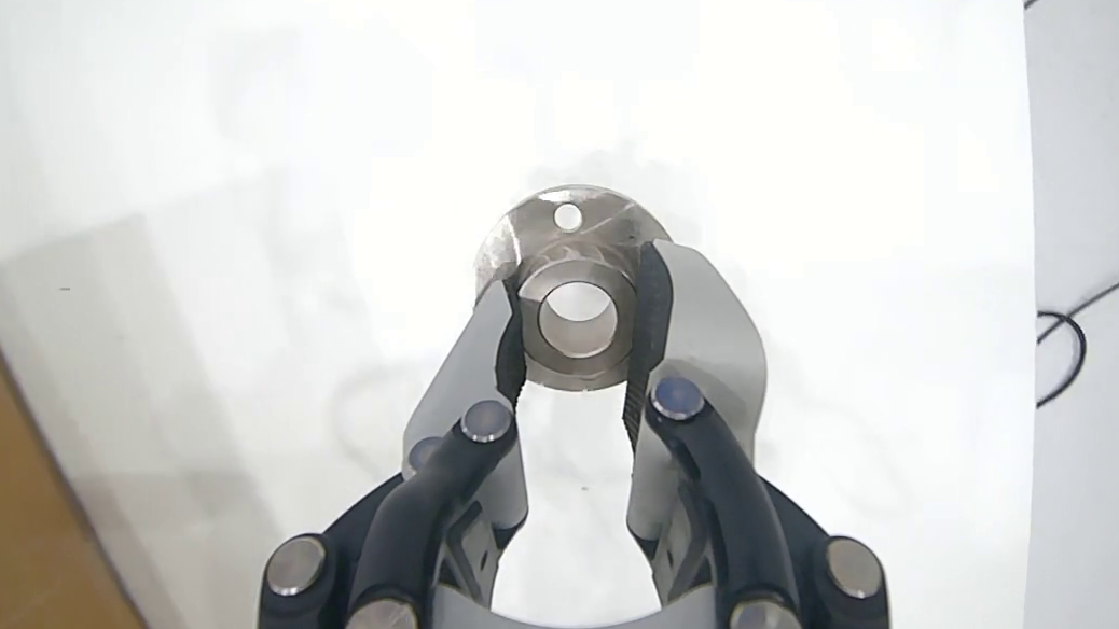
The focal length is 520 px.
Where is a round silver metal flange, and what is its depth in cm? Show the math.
Position in the image: (572, 242)
Edges: (532, 380), (592, 186)
Span in the image = sqrt((592 - 532)^2 + (380 - 186)^2) = 203 px
True span: about 4.9 cm
Depth = focal length * true span / span in the image = 520 * 4.9 / 203 = 12.6 cm
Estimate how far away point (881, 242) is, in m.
0.16
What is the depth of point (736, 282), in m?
0.17
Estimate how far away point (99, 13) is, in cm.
16.9
